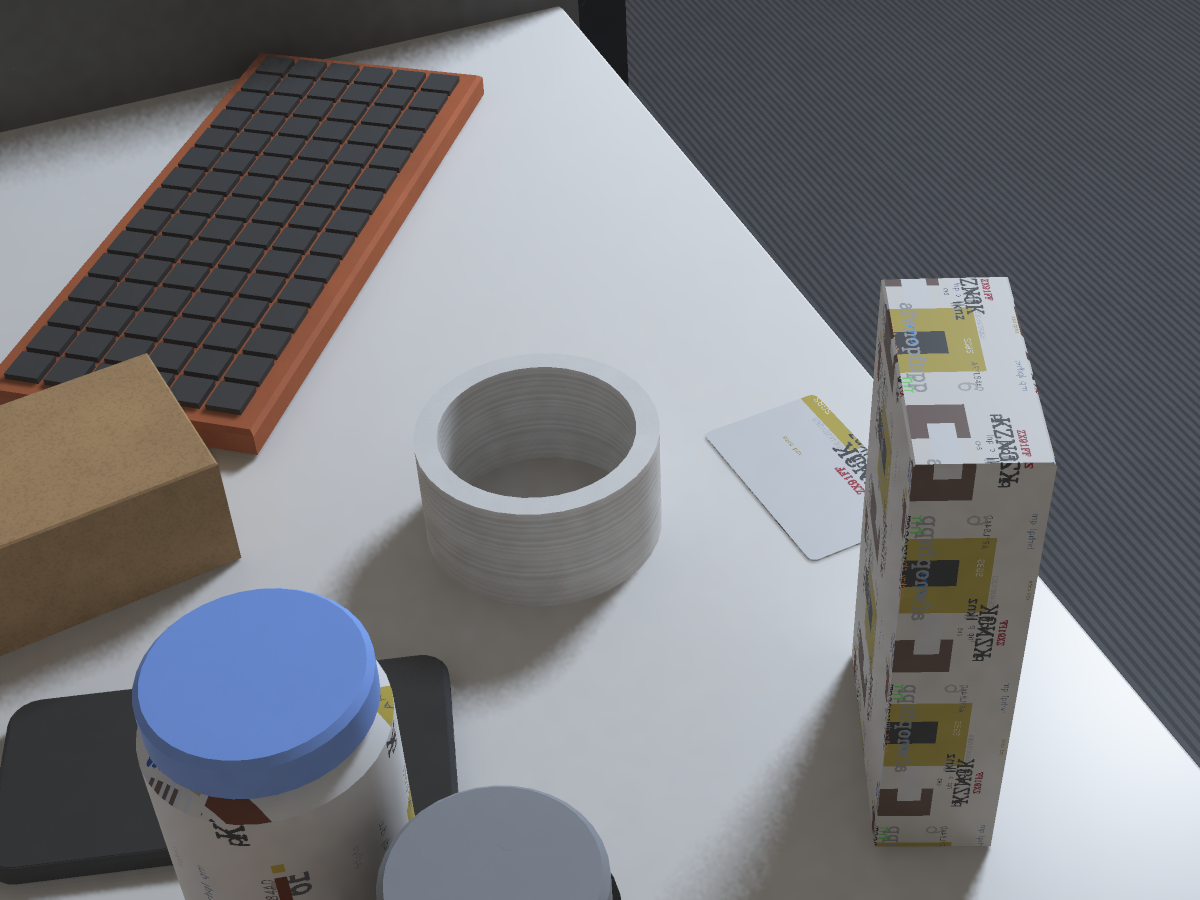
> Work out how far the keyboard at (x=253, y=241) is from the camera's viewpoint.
82.6cm
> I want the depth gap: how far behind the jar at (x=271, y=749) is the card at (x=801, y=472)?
27.0cm
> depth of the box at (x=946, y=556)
48.7cm
